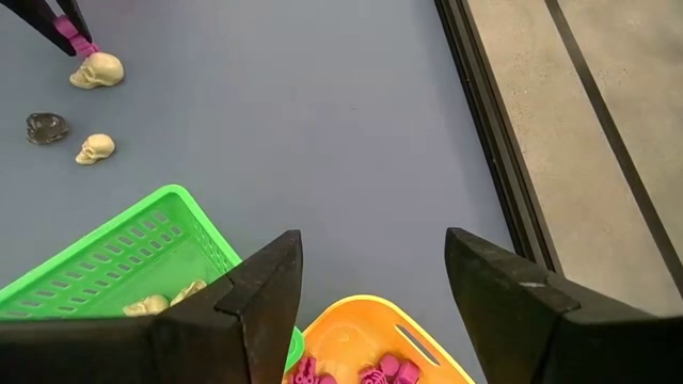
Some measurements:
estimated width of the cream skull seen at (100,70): 0.8 in
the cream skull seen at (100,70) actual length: 1.3 in
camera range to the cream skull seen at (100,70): 9.4 in
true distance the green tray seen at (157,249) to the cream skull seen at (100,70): 5.3 in
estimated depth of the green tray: 8.3 in
